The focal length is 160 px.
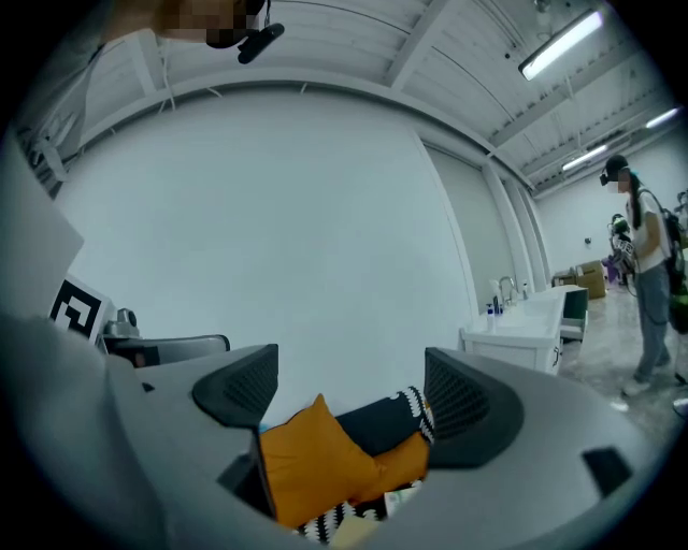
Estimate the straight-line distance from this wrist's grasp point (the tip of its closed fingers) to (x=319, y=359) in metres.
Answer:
0.55

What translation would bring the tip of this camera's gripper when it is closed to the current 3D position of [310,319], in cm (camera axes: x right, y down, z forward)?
(-14.7, 13.2, 48.0)

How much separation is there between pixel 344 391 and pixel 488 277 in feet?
5.12

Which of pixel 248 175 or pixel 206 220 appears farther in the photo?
pixel 248 175

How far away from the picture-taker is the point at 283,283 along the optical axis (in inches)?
22.89

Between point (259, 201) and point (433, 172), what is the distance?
3.862 feet

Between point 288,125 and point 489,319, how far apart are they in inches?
62.44

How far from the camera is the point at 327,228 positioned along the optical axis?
67.8 centimetres

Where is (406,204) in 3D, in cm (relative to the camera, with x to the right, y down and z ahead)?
(31.7, -37.6, 85.5)

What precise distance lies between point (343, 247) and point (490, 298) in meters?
1.48

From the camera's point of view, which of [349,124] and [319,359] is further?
[349,124]

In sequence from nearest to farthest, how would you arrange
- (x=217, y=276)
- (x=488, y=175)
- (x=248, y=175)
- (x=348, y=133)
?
(x=217, y=276) → (x=248, y=175) → (x=348, y=133) → (x=488, y=175)

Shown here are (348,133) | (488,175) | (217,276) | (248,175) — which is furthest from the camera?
(488,175)

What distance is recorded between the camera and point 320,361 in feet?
1.86

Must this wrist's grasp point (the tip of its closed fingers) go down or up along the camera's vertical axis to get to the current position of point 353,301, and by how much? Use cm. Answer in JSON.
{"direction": "down", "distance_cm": 7.2}

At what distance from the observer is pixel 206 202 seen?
1.732 ft

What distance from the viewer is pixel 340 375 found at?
576 mm

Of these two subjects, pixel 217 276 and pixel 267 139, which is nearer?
pixel 217 276

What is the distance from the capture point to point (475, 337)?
0.71 meters

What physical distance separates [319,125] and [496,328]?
1.57 m

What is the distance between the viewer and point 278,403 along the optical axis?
482 millimetres

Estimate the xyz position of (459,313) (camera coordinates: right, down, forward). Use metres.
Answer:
(0.640, 0.250, 0.834)

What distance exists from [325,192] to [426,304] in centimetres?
73.5

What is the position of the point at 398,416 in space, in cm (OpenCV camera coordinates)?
(19.8, 61.1, 52.8)

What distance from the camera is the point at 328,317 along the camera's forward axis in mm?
609

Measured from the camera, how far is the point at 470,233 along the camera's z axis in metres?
1.28

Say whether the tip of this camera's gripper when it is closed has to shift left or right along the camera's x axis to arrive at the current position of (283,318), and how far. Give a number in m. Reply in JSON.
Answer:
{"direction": "left", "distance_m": 0.242}
